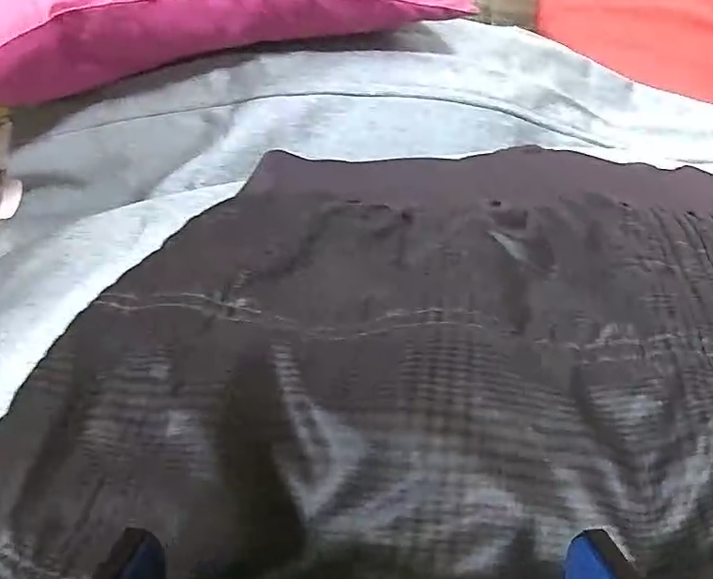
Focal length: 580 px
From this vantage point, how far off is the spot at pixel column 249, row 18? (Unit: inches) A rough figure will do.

The camera is 14 inches from the spot at pixel column 249, row 18.

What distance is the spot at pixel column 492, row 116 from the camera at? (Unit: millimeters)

Estimated at 378 millimeters.

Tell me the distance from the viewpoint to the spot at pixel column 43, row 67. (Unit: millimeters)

It's roughly 311 millimeters from the lens.

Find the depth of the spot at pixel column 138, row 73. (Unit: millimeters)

384 millimeters.

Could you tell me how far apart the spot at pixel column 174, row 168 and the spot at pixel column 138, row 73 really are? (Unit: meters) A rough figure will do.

0.08 meters or so.

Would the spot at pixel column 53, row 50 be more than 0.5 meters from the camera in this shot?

No.

